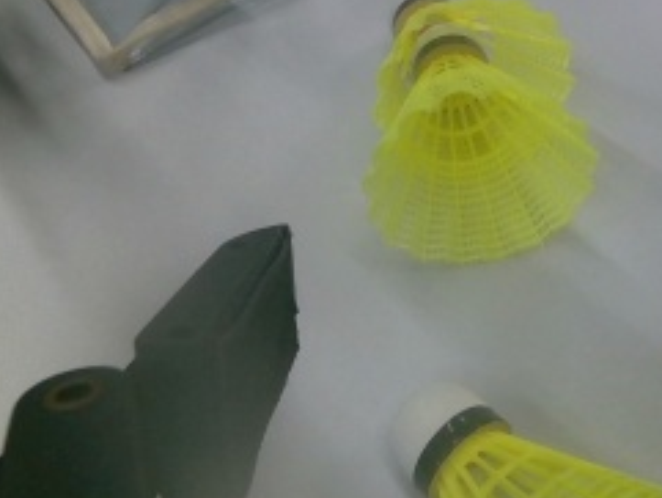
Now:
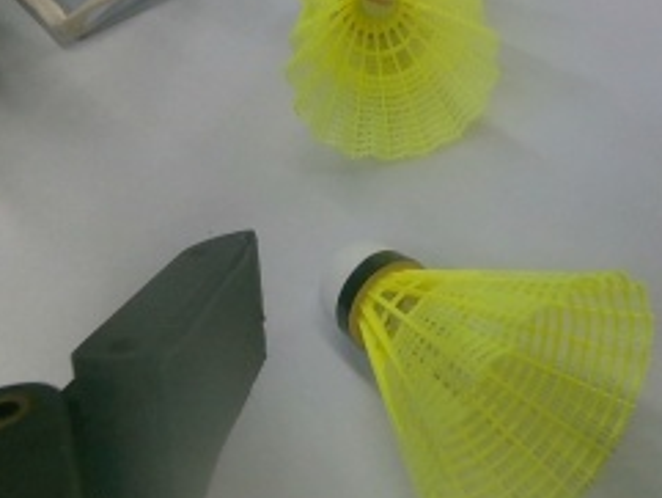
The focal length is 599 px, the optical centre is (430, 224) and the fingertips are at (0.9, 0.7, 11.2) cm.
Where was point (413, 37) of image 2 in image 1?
[492, 119]
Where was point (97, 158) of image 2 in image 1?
[144, 219]
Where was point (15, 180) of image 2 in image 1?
[57, 236]
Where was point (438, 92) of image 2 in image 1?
[517, 188]
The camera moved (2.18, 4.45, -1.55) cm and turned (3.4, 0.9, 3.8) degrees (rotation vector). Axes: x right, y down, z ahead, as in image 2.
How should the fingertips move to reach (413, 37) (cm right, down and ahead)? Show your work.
Match in image 1: (492, 119)
Lens distortion: small
With the camera's turn undone = (492, 119) rotated by (-3.4, -0.9, -3.8) degrees = (476, 152)
Shift in y = 152 − 37 = 115 px
Pixels from centre = 152 − 224 = -72 px
Depth = (focal length × move down − pixels from centre × move ahead) ÷ shift = (599 × 4.45 − (-72) × (-1.55)) ÷ 115 = (2665.55 − 111.6) ÷ 115 = 2553.95 ÷ 115 = 22.2 cm
Right of the camera = (x − centre x) × depth ÷ focal length = (413 − 430) × 22.2 ÷ 599 = -0.6 cm
Down from the camera = (y − centre y) × depth ÷ focal length = (37 − 224) × 22.2 ÷ 599 = -6.9 cm
From the fingertips = (right, down, depth) − fingertips = (-0.6, -6.9, 22.2) − (0.9, 0.7, 11.2) = (-1.5, -7.6, 11.0) cm
Would the fingertips close on that exact spot? no
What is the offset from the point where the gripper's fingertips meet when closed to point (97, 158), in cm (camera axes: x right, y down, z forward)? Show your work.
Match in image 1: (144, 219)
Lens distortion: small
With the camera's turn undone = (144, 219) rotated by (-3.4, -0.9, -3.8) degrees = (133, 274)
Shift in y = 274 − 158 = 116 px
Pixels from centre = 274 − 224 = 50 px
Depth = (focal length × move down − pixels from centre × move ahead) ÷ shift = (599 × 4.45 − 50 × (-1.55)) ÷ 116 = (2665.55 − (-77.5)) ÷ 116 = 2743.05 ÷ 116 = 23.6 cm
Right of the camera = (x − centre x) × depth ÷ focal length = (97 − 430) × 23.6 ÷ 599 = -13.1 cm
Down from the camera = (y − centre y) × depth ÷ focal length = (158 − 224) × 23.6 ÷ 599 = -2.6 cm
From the fingertips = (right, down, depth) − fingertips = (-13.1, -2.6, 23.6) − (0.9, 0.7, 11.2) = (-14.0, -3.3, 12.4) cm
Would the fingertips close on that exact spot? no
